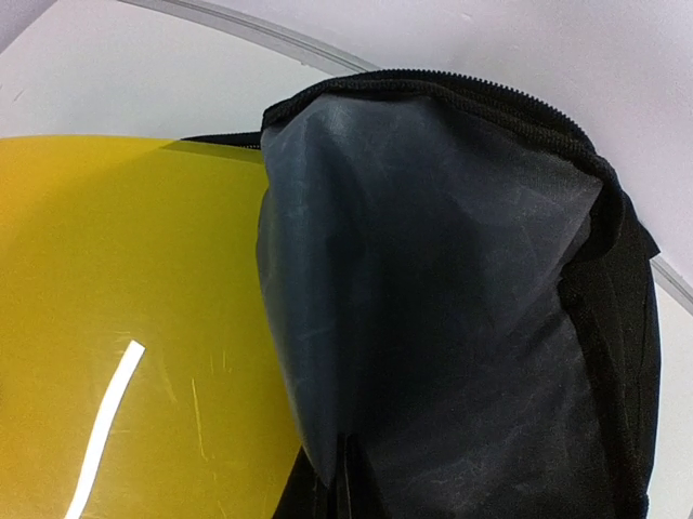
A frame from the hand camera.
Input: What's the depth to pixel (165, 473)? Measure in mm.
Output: about 162 mm
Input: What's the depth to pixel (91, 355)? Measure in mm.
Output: about 175 mm
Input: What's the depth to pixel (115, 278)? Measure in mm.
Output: about 189 mm
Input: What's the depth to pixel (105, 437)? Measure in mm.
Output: about 161 mm
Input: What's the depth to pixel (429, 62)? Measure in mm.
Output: about 322 mm
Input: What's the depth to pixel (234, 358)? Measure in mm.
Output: about 189 mm
